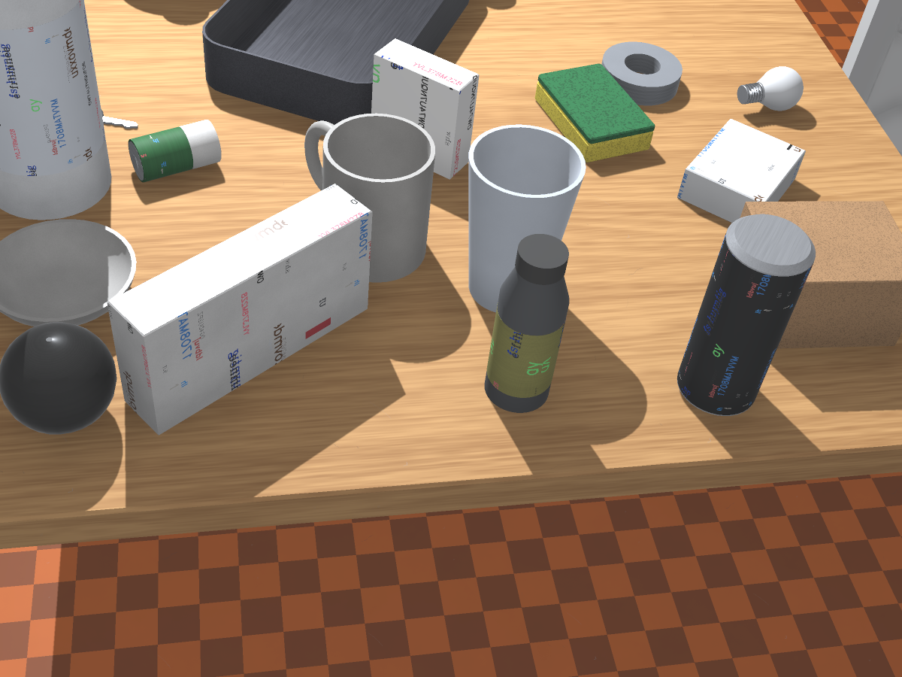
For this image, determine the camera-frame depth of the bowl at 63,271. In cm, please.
78.9 cm

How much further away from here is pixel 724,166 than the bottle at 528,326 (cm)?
21.0 cm

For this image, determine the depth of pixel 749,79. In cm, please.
103.9 cm

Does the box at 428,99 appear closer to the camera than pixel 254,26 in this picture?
yes

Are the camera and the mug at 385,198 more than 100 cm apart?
no

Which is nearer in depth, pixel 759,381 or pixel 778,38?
pixel 759,381

